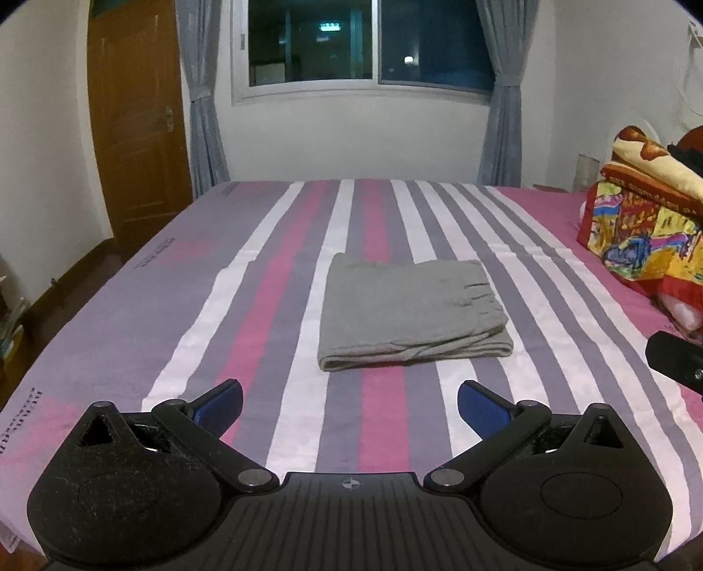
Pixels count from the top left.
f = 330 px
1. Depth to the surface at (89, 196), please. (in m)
Roughly 1.689 m.
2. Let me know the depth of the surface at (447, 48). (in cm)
Approximately 142.3 cm.
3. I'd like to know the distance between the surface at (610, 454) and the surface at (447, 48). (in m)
About 2.143 m apart.
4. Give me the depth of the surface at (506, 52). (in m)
1.288 m or so.
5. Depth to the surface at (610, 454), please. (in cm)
I'd say 5.5 cm.
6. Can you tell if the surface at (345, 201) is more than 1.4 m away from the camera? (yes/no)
no
